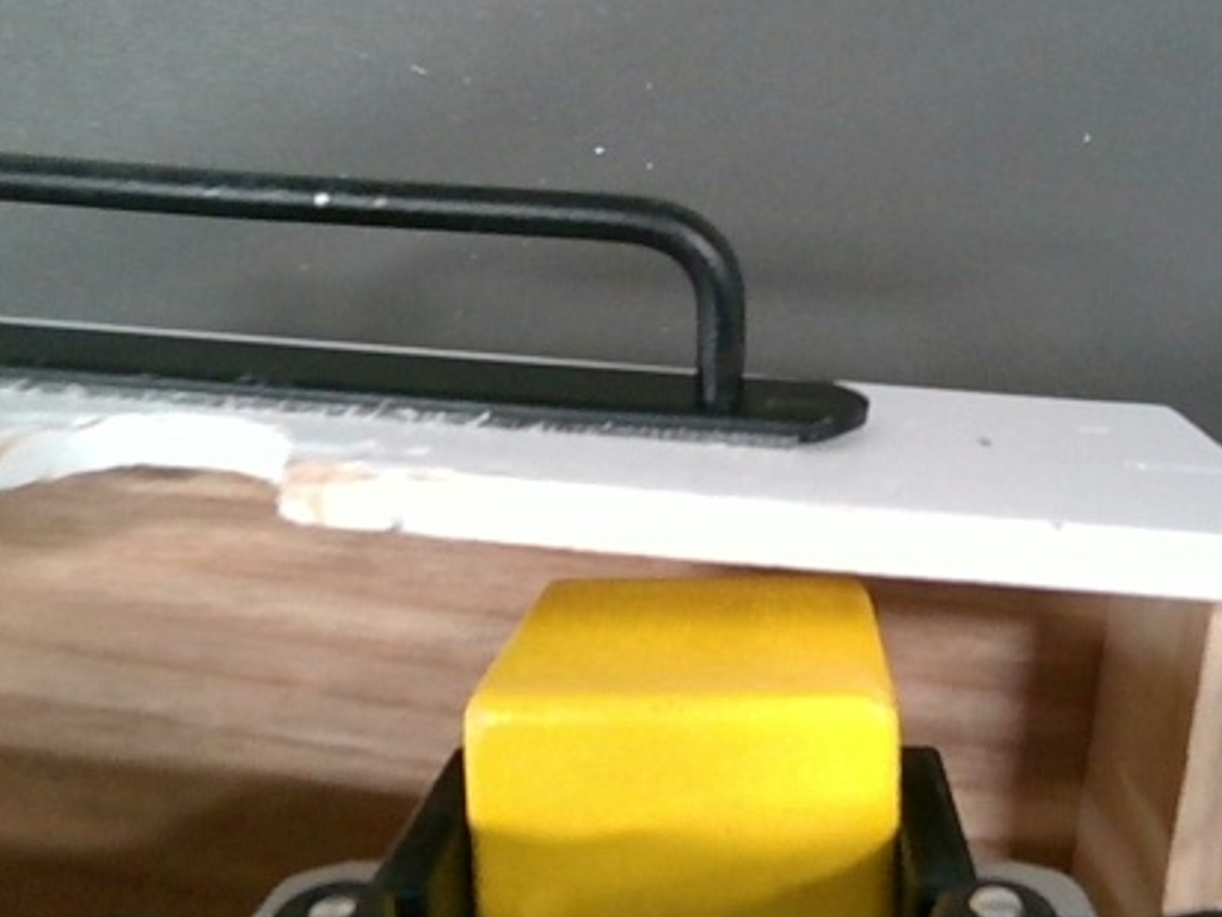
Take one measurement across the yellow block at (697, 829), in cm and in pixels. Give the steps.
Physical span ≈ 4.8 cm
Endpoints: (473, 829), (894, 829)
Span in pixels = 894 - 473 = 421 px
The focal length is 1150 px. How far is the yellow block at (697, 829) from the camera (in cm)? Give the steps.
Depth = focal length * physical span / span in pixels = 1150 * 4.8 / 421 = 13.1 cm
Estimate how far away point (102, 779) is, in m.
0.236
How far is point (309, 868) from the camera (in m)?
0.236
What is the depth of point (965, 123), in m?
0.316
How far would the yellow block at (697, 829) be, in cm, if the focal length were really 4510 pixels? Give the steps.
Depth = focal length * physical span / span in pixels = 4510 * 4.8 / 421 = 51.4 cm
